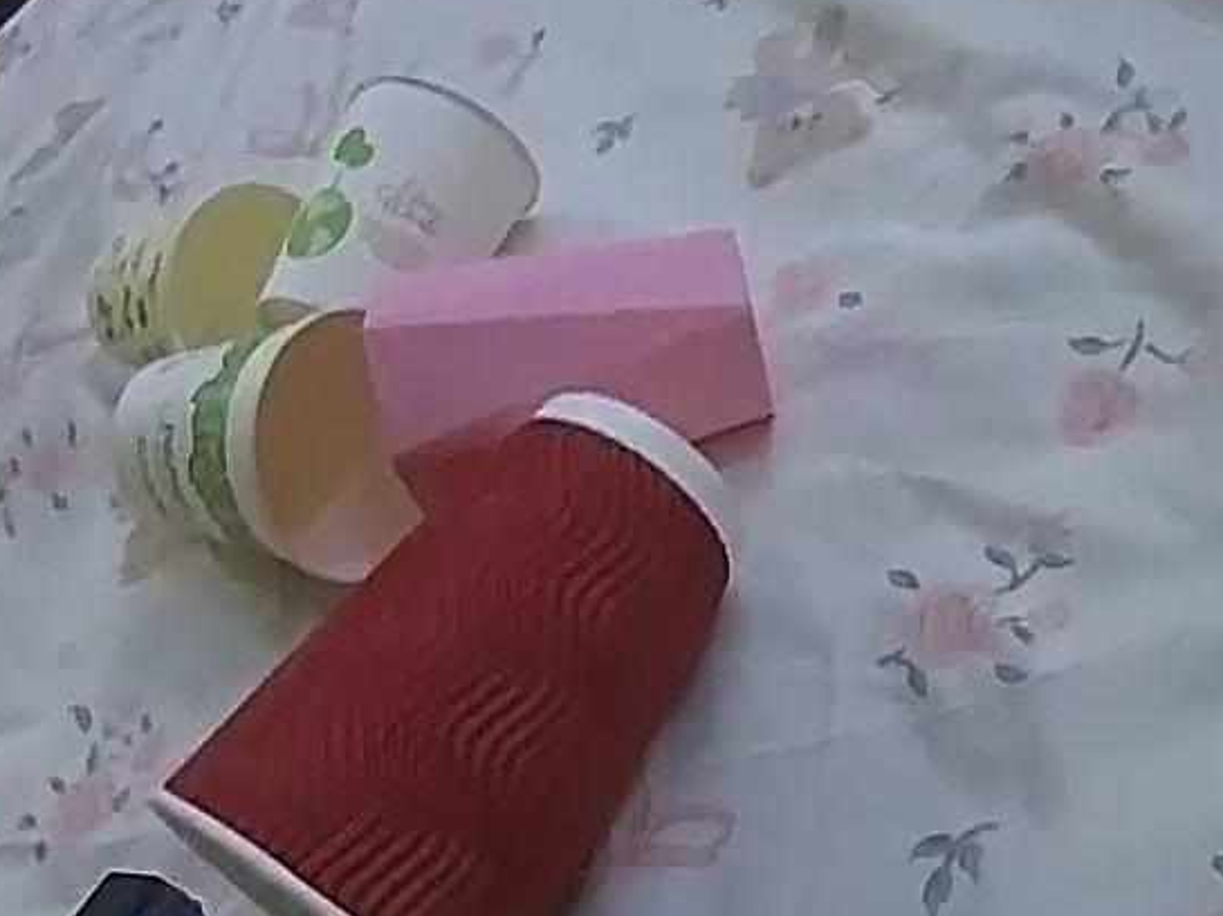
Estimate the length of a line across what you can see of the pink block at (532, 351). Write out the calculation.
Real size ≈ 9.6 cm
Edges: (369, 368), (758, 329)
Size in the image = sqrt((758 - 369)^2 + (368 - 329)^2) = 391 px
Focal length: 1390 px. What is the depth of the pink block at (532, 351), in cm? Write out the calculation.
Distance from the camera = focal length * real size / size in the image = 1390 * 9.6 / 391 = 34.1 cm
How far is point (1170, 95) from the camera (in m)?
0.369
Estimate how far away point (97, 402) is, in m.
0.459
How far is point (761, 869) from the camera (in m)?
0.286
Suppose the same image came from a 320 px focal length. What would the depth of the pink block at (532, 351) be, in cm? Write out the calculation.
Distance from the camera = focal length * real size / size in the image = 320 * 9.6 / 391 = 7.9 cm
